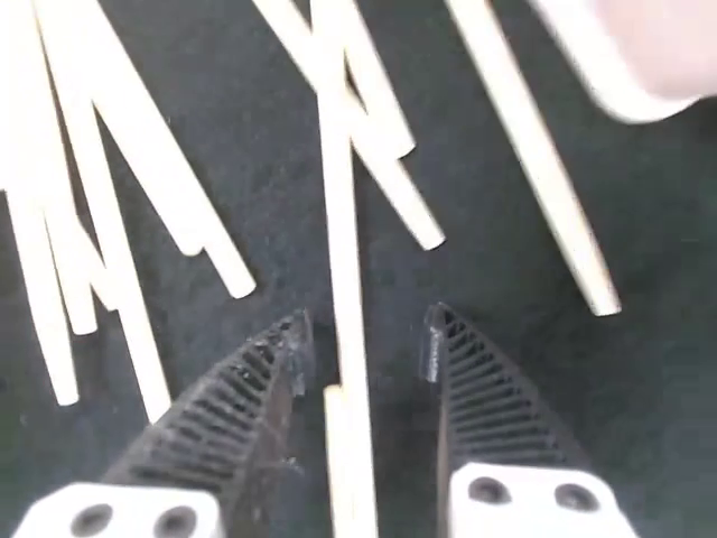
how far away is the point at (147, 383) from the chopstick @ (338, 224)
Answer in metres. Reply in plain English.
Roughly 0.060 m.
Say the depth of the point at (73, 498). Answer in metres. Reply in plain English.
0.073 m.
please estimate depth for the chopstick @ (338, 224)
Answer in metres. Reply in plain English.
The chopstick @ (338, 224) sits about 0.125 m away.
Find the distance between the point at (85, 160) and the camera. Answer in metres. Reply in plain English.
Roughly 0.112 m.
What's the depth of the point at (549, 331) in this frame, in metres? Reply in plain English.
The point at (549, 331) sits about 0.140 m away.
